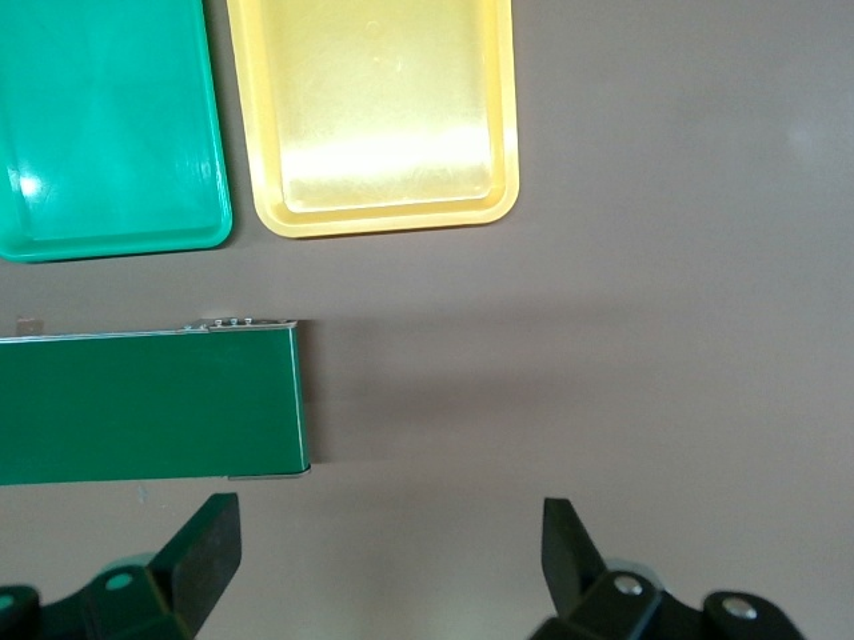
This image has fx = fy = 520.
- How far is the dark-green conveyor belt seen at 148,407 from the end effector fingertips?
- 17.1 in from the fingertips.
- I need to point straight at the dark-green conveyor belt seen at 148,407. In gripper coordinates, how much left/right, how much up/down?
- The gripper should go 10.4 in to the left and 2.5 in down.
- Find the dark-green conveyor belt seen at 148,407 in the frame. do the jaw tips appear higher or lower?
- In the frame, the jaw tips appear lower than the dark-green conveyor belt seen at 148,407.
